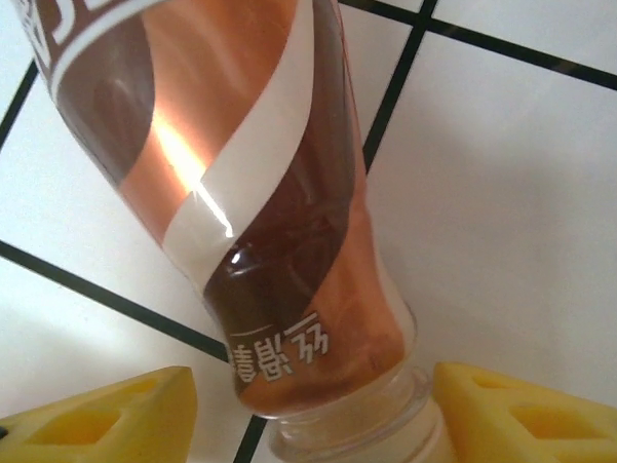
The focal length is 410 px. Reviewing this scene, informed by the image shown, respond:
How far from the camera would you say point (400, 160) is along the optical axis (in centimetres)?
10.4

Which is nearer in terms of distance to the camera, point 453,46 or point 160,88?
point 160,88

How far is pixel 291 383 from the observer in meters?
0.068

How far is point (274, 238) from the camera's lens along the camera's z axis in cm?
6.3

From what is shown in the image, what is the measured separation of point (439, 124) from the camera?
0.104 meters

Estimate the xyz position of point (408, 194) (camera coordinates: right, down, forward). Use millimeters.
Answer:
(25, -9, 102)

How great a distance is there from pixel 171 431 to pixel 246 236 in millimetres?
46

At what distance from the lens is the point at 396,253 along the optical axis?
0.100m

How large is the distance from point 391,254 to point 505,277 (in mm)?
28

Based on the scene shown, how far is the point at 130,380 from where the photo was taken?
0.264ft

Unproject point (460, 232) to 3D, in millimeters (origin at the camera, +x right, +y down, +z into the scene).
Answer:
(37, 0, 100)

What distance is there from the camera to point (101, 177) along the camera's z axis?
0.362 ft

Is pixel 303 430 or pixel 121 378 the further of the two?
pixel 121 378

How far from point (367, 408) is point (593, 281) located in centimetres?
6.5

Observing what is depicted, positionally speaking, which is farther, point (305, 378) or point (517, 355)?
point (517, 355)

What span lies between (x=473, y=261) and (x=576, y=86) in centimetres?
5.2

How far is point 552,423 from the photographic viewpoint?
0.230 feet
